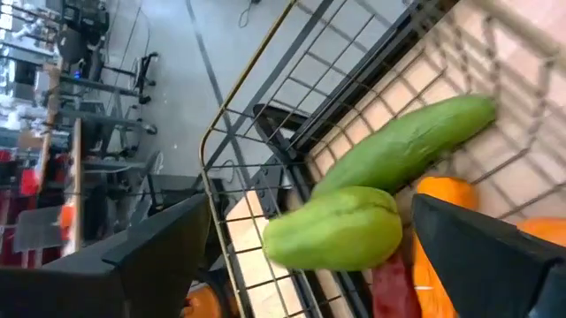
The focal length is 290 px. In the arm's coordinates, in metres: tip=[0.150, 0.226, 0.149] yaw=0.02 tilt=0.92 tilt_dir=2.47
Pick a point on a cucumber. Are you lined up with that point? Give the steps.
Cucumber: at (392, 157)
Where the gripper would land if it went straight down: (446, 213)
Error right in the image ≈ -0.021 m
Error up in the image ≈ 0.040 m
Image right, in the arm's axes = (cos(yaw), sin(yaw)) = (cos(0.02), sin(0.02)) = (1.000, 0.020)
Image up, in the arm's axes = (-sin(yaw), cos(yaw)) = (-0.020, 1.000)
Move = error right × image right + error up × image up = -0.021 × (1.000, 0.020) + 0.040 × (-0.020, 1.000) = (-0.022, 0.040) m
New position = tip + move = (0.150, 0.226) + (-0.022, 0.040) = (0.128, 0.266) m
Length of the move = √((-0.022)² + 0.040²) = 0.046 m
Lined up (within 0.02 m)? 0.046 ≥ 0.02, so no
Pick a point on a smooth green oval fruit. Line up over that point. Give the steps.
Smooth green oval fruit: at (339, 235)
Where the gripper would land if it went straight down: (446, 213)
Error right in the image ≈ -0.052 m
Error up in the image ≈ -0.016 m
Image right, in the arm's axes = (cos(yaw), sin(yaw)) = (cos(0.02), sin(0.02)) = (1.000, 0.020)
Image up, in the arm's axes = (-sin(yaw), cos(yaw)) = (-0.020, 1.000)
Move = error right × image right + error up × image up = -0.052 × (1.000, 0.020) + (-0.016) × (-0.020, 1.000) = (-0.052, -0.017) m
New position = tip + move = (0.150, 0.226) + (-0.052, -0.017) = (0.098, 0.209) m
Length of the move = √((-0.052)² + (-0.017)²) = 0.055 m
Lined up before moving (within 0.02 m)? 0.055 ≥ 0.02, so no
